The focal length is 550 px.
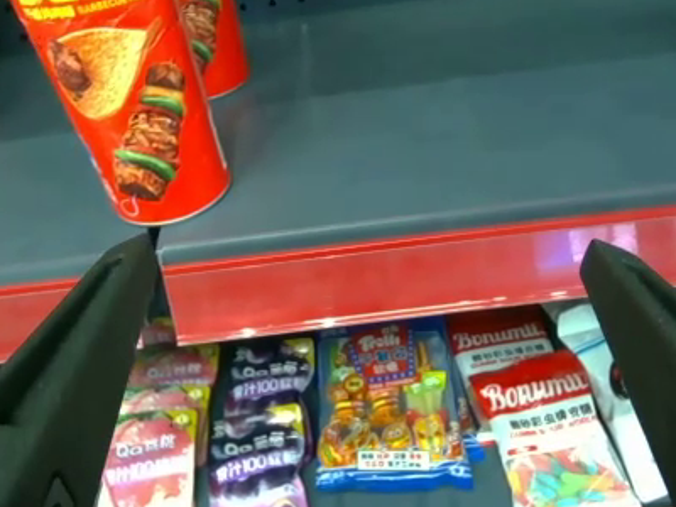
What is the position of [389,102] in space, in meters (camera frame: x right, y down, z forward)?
(0.032, -0.093, 0.345)

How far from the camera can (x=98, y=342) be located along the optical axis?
0.093 meters

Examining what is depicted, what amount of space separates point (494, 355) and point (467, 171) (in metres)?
0.410

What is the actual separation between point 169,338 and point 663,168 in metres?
0.256

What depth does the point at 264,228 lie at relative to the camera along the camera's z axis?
0.846ft

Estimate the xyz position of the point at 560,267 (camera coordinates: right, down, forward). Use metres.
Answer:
(0.102, 0.007, 0.254)

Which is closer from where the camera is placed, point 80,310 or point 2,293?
point 80,310

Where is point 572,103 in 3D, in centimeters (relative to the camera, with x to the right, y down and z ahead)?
(13.7, -8.7, 32.6)

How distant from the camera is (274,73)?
1.280ft

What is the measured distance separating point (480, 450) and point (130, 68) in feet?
1.654

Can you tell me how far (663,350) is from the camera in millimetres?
94

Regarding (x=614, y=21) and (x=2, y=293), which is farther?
(x=614, y=21)

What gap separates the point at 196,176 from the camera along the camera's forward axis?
0.265 metres

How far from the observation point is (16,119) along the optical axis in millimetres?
379

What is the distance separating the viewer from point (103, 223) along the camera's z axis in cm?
27.6

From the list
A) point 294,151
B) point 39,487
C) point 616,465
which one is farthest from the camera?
point 616,465

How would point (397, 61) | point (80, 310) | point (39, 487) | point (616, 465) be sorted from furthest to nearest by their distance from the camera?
1. point (616, 465)
2. point (397, 61)
3. point (80, 310)
4. point (39, 487)

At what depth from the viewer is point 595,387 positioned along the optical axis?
1.940 ft

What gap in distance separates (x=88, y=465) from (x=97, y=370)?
0.050 feet

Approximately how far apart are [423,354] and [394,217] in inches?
16.54

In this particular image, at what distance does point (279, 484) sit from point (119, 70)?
457 millimetres

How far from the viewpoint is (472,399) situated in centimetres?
60.1
